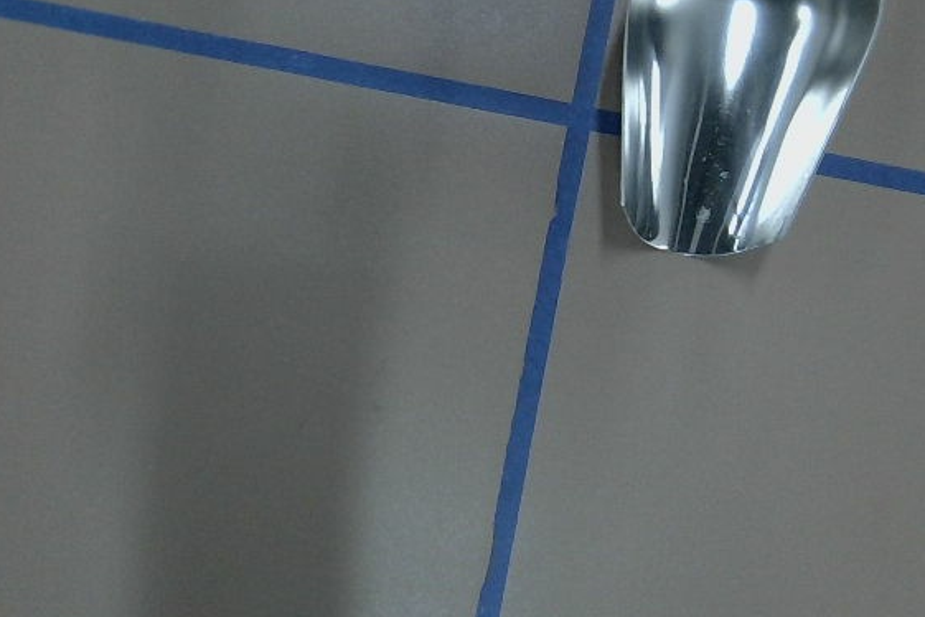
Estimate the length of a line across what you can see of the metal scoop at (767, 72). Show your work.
Real size ~ 8.9 cm
Endpoints: (621, 68), (857, 76)
Size in pixels = sqrt((857 - 621)**2 + (76 - 68)**2) = 236 px
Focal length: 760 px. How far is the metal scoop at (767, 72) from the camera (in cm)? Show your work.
Distance = focal length * real size / size in pixels = 760 * 8.9 / 236 = 28.7 cm
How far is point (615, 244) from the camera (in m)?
0.32
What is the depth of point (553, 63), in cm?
32.2
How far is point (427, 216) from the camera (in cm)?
32.1
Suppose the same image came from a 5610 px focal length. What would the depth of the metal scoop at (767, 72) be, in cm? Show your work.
Distance = focal length * real size / size in pixels = 5610 * 8.9 / 236 = 211.6 cm
